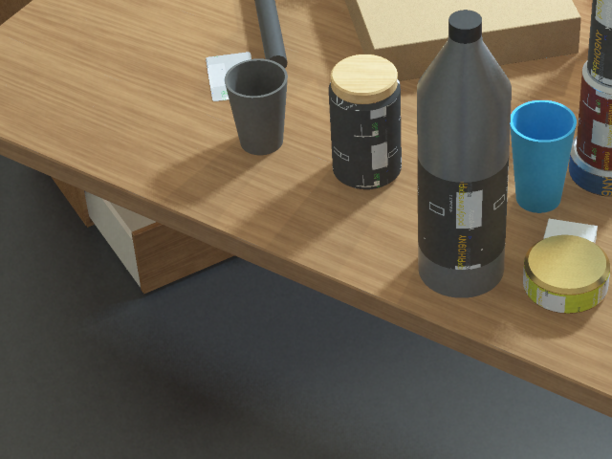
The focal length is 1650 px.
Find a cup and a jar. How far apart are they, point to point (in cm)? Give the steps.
Cup: pixel (541, 153), depth ≈ 167.8 cm
Jar: pixel (365, 121), depth ≈ 171.4 cm
Offset across the image ≈ 18.1 cm
Depth offset = 171.4 - 167.8 = 3.6 cm
Total distance = sqrt(offset across the image^2 + depth offset^2) = sqrt(18.1^2 + 3.6^2) = 18.5 cm
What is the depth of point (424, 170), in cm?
157.3
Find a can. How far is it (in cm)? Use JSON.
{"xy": [566, 273], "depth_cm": 162.6}
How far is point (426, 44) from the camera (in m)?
1.893
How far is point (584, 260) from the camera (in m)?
1.639
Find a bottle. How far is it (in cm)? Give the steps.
Position in the image: (463, 163)
Edge pixels: (417, 153), (508, 153)
Size in pixels = 508 - 417 = 91 px
Actual size ≈ 8.6 cm
Depth = focal length * actual size / size in pixels = 1650 * 8.6 / 91 = 155.9 cm
